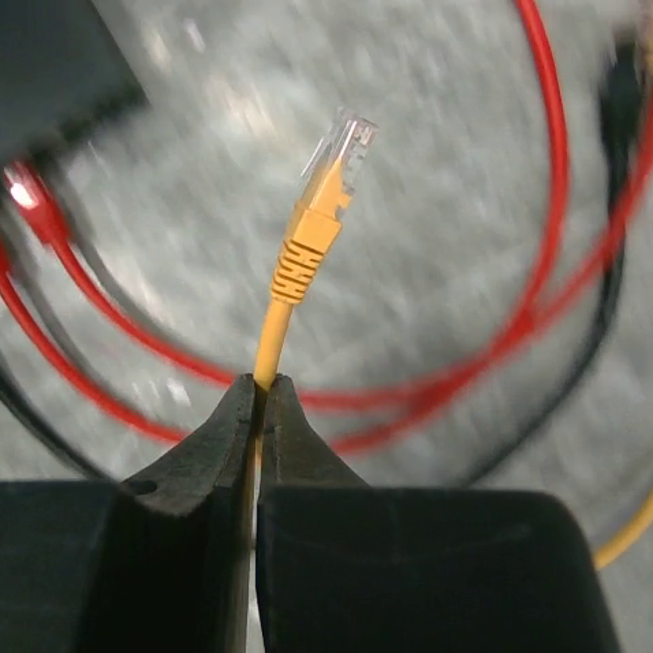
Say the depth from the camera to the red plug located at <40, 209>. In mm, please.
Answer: Somewhere near 205 millimeters.
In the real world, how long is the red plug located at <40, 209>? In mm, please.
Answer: I make the red plug located at <40, 209> about 34 millimeters.
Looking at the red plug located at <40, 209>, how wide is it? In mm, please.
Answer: I'd estimate 14 millimeters.
